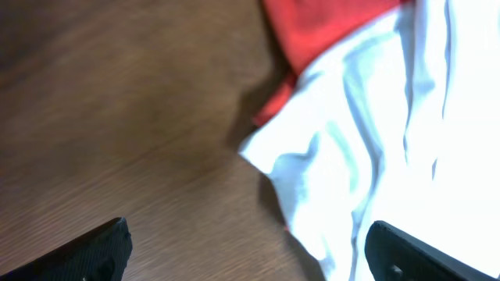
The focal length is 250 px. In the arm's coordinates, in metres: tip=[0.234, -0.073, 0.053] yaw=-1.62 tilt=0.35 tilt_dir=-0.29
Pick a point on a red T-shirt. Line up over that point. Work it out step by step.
Red T-shirt: at (328, 23)
Spot straight below the gripper: (238, 185)
Offset right in the picture ≈ 0.048 m
Offset up in the picture ≈ 0.095 m
Picture right, in the arm's axes = (cos(yaw), sin(yaw)) = (cos(-1.62), sin(-1.62)) = (-0.049, -0.999)
Picture up, in the arm's axes = (-sin(yaw), cos(yaw)) = (0.999, -0.049)
Move = offset right · picture right + offset up · picture up = 0.048 · (-0.049, -0.999) + 0.095 · (0.999, -0.049) = (0.093, -0.053) m
Target = tip + move = (0.234, -0.073) + (0.093, -0.053) = (0.327, -0.126) m
Length of the move = √(0.093² + (-0.053)²) = 0.107 m
Lined up before moving (within 0.02 m)? 0.107 ≥ 0.02, so no
